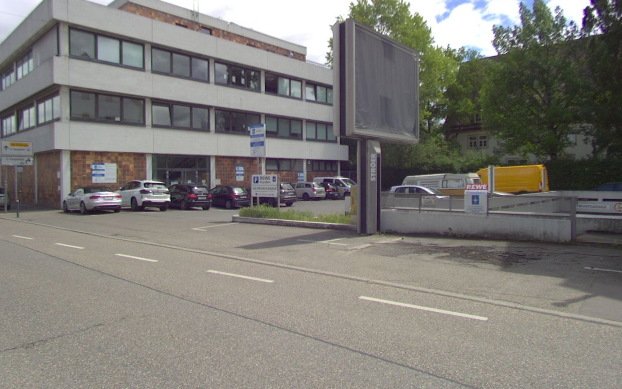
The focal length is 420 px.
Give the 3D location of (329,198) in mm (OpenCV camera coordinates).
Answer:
(1452, 274, 34643)

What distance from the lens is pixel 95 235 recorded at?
12181 millimetres

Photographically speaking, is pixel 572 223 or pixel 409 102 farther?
pixel 409 102

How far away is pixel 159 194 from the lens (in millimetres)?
21831

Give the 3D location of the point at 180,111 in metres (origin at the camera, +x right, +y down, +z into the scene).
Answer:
(-10.34, -6.37, 32.32)

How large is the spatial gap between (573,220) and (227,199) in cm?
2084

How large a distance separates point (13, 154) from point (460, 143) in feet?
178

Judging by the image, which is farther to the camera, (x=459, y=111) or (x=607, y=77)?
(x=459, y=111)

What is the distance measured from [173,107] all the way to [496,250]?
26818mm

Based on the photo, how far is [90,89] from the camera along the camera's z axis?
24.0 meters

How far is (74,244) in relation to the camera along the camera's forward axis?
10.6 metres

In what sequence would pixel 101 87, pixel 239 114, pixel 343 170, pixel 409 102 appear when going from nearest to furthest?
1. pixel 409 102
2. pixel 101 87
3. pixel 239 114
4. pixel 343 170

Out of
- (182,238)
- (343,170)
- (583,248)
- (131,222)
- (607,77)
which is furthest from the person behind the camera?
(343,170)

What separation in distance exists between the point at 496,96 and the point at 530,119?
377 cm

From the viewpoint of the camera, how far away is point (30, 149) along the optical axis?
21780 mm

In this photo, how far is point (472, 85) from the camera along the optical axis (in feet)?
196

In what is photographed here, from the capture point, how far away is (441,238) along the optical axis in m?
10.4

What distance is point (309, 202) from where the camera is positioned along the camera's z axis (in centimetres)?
3123

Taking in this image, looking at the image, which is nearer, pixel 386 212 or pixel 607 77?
pixel 386 212

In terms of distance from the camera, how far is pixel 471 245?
9.16m

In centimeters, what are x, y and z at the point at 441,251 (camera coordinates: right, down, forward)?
(254, 108, 847)

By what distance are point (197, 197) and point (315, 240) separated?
616 inches

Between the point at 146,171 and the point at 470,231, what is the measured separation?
22.7 m
